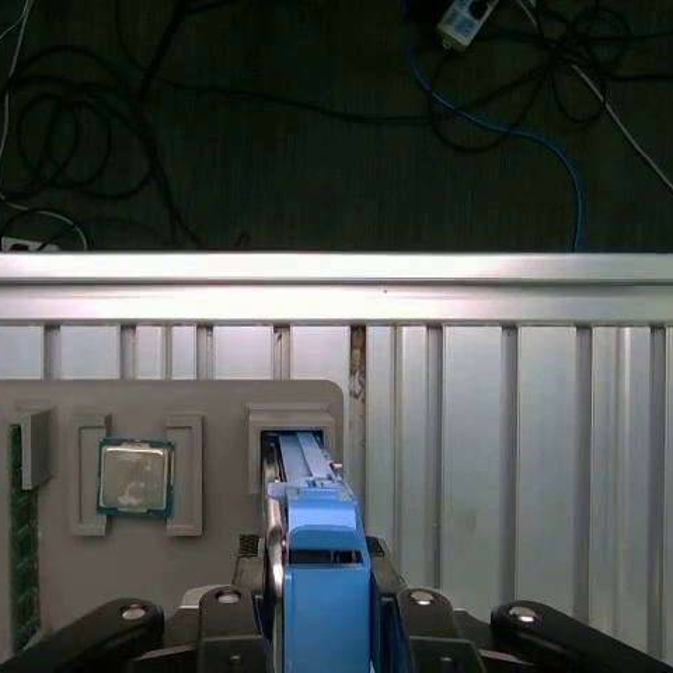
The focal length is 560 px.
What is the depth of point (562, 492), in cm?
29.3
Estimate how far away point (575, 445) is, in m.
0.293
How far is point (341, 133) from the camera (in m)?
1.127
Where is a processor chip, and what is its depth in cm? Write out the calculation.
Position in the image: (136, 466)
Edge pixels: (98, 476), (171, 479)
Size in pixels = sqrt((171 - 98)^2 + (479 - 476)^2) = 73 px
True size ≈ 3.6 cm
Distance = focal length * true size / size in pixels = 560 * 3.6 / 73 = 27.6 cm
